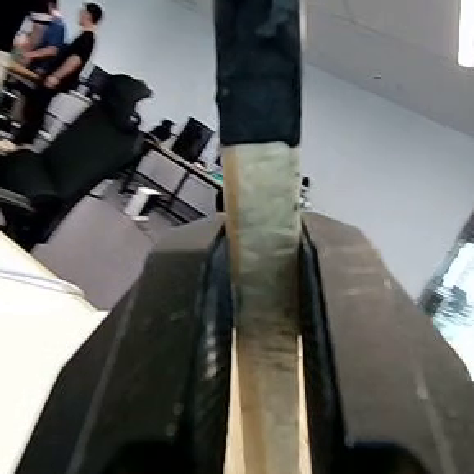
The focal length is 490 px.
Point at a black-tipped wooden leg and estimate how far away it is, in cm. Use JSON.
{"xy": [259, 43], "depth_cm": 7.1}
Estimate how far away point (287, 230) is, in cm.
8.0
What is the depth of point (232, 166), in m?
0.077
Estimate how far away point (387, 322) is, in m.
0.063
